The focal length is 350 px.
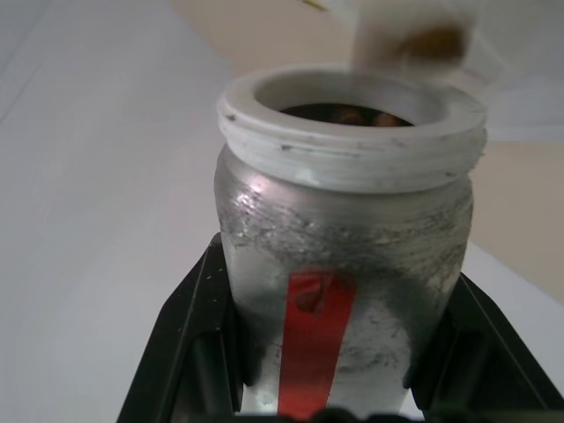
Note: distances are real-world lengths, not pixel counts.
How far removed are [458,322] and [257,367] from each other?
3.8 centimetres

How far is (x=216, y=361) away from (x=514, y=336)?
2.08 inches

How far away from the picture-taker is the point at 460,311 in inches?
2.50

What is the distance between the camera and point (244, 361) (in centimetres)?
7.0

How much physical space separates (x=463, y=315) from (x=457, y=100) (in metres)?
0.04

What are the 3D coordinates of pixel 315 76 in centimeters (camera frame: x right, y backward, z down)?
(0.6, -6.5, -2.5)

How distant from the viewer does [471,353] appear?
0.06 m

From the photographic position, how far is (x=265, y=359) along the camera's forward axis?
0.212 feet

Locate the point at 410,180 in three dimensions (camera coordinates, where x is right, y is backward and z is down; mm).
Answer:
(18, -50, -5)

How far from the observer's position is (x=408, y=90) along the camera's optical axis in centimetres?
6.4

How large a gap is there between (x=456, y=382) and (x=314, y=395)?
0.03m

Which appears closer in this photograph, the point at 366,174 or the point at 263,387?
the point at 366,174

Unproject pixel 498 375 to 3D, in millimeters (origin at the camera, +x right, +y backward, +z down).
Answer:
(37, -59, 28)

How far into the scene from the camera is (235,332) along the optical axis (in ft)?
0.22

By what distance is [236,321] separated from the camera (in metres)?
0.07

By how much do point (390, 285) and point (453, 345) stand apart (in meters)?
0.02

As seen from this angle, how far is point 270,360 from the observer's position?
6.4cm

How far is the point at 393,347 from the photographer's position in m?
0.06
